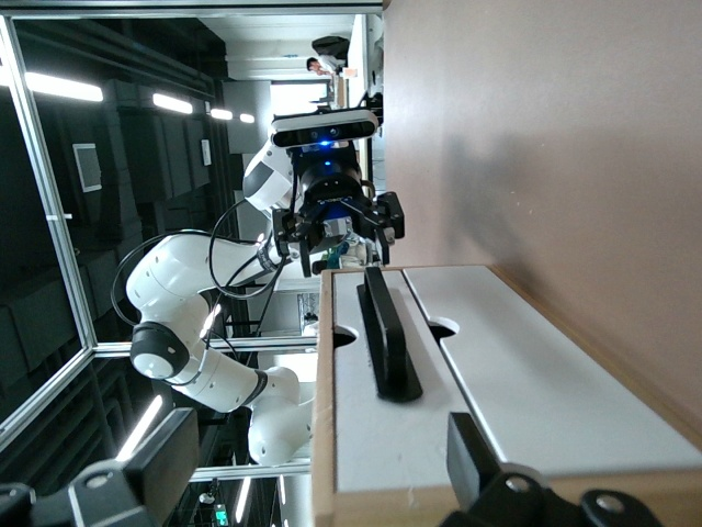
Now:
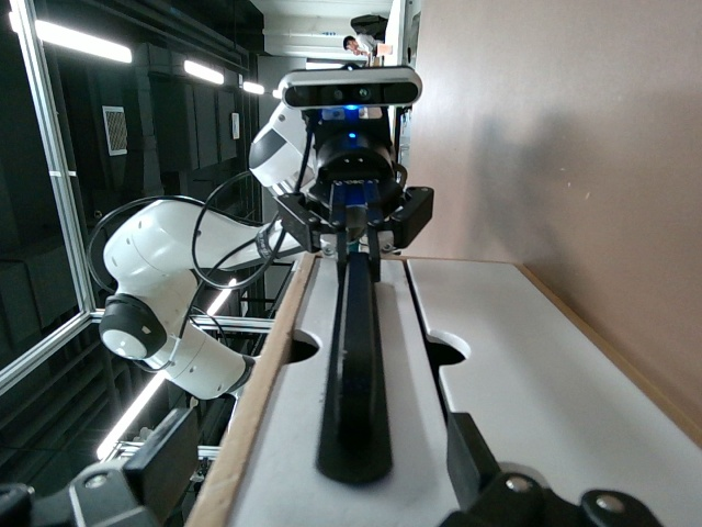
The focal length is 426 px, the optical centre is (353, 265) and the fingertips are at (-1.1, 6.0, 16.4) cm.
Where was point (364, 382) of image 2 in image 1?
[400, 346]
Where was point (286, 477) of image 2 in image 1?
[362, 404]
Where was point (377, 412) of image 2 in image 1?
[409, 364]
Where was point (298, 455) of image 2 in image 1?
[365, 393]
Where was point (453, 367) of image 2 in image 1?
[449, 338]
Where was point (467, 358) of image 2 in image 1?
[457, 332]
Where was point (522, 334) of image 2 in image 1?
[494, 313]
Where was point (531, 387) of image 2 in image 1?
[502, 344]
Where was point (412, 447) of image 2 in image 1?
[432, 381]
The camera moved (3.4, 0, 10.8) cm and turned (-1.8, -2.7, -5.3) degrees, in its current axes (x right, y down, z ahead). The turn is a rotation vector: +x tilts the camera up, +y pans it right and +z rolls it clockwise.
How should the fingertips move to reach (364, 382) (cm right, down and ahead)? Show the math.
Match in image 1: (400, 346)
Lens distortion: small
Corrected for the turn = (400, 346) rotated by (1.8, 2.7, 5.3) degrees = (413, 338)
Disparity in x = 413 − 364 = 49 px
Pixels from centre = 413 − 353 = 60 px
Depth = (focal length × move right − pixels from centre × move ahead) ÷ disparity = (426 × 3.4 − 60 × 10.8) ÷ 49 = (1448.4 − 648) ÷ 49 = 800.4 ÷ 49 = 16.3 cm
Right of the camera = (x − centre x) × depth ÷ focal length = (364 − 353) × 16.3 ÷ 426 = 0.4 cm
Down from the camera = (y − centre y) × depth ÷ focal length = (382 − 265) × 16.3 ÷ 426 = 4.5 cm
From the fingertips = (right, down, depth) − fingertips = (0.4, 4.5, 16.3) − (-1.1, 6.0, 16.4) = (1.5, -1.5, -0.1) cm
Would closing now pinch that exact spot? maybe
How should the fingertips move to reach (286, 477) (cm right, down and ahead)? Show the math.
Match in image 1: (362, 404)
Lens distortion: small
Corrected for the turn = (362, 404) rotated by (1.8, 2.7, 5.3) degrees = (370, 391)
Disparity in y = 391 − 477 = -86 px
Pixels from centre = 391 − 265 = 126 px
Depth = (focal length × move down − pixels from centre × move ahead) ÷ disparity = (426 × 0 − 126 × 10.8) ÷ (-86) = (0 − 1360.8) ÷ (-86) = -1360.8 ÷ (-86) = 15.8 cm
Right of the camera = (x − centre x) × depth ÷ focal length = (286 − 353) × 15.8 ÷ 426 = -2.5 cm
Down from the camera = (y − centre y) × depth ÷ focal length = (477 − 265) × 15.8 ÷ 426 = 7.9 cm
From the fingertips = (right, down, depth) − fingertips = (-2.5, 7.9, 15.8) − (-1.1, 6.0, 16.4) = (-1.4, 1.9, -0.6) cm
Would closing now pinch that exact spot? no
